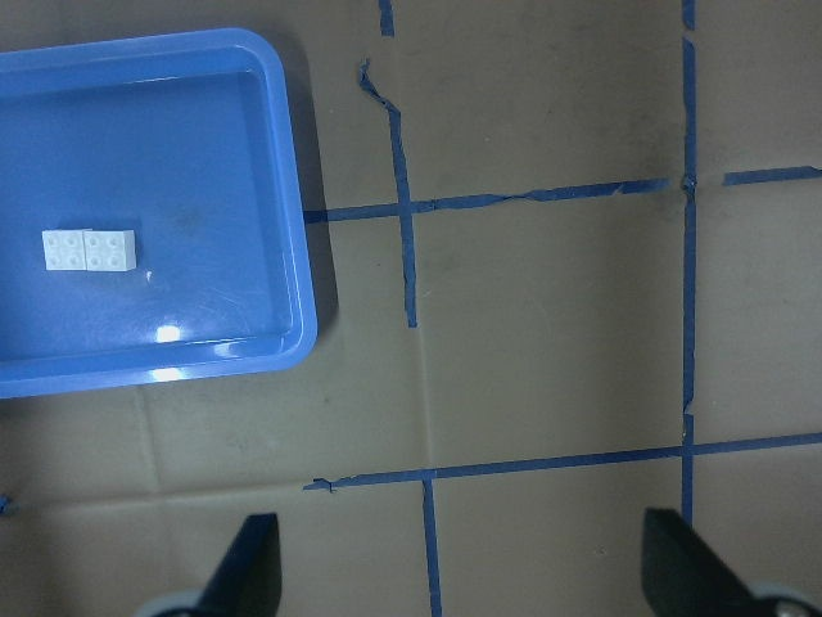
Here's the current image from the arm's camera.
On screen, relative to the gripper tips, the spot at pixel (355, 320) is higher.
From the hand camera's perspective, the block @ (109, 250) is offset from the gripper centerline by 75mm up.
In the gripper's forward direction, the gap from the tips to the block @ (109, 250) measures 328mm.
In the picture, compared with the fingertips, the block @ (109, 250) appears higher.
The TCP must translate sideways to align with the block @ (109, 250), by 258mm to the left.
